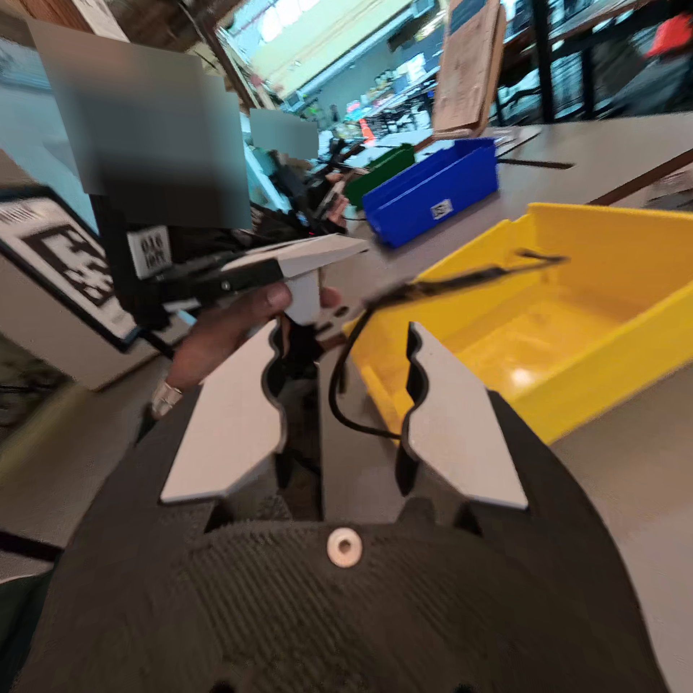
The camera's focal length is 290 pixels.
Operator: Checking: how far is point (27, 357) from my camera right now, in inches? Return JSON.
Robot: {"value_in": 167.6}
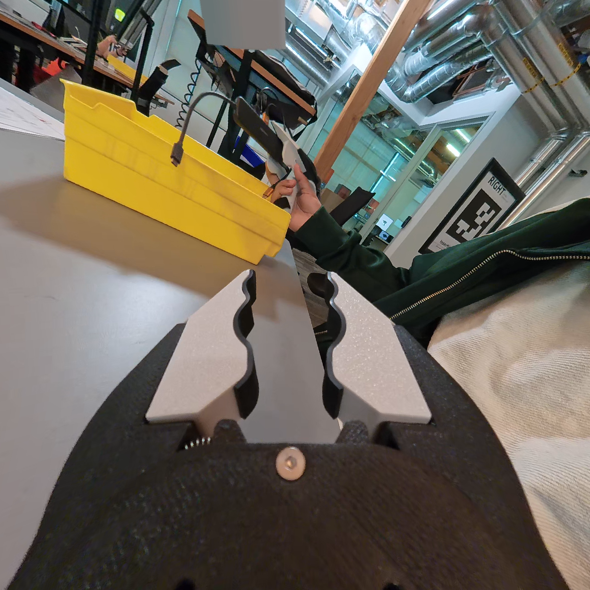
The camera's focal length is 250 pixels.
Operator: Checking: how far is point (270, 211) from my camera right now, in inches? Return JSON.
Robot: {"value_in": 13.8}
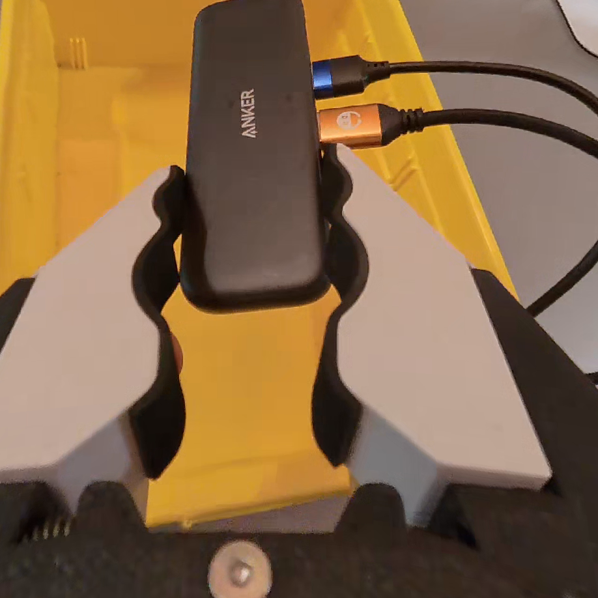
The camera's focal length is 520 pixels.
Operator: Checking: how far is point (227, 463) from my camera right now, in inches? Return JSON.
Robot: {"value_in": 10.9}
